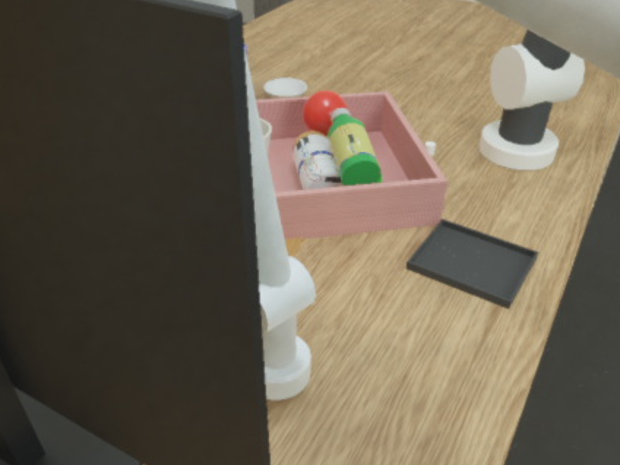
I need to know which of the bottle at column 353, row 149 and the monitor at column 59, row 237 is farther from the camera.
bottle
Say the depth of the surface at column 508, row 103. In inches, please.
37.6
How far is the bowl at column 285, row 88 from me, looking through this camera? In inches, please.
48.7
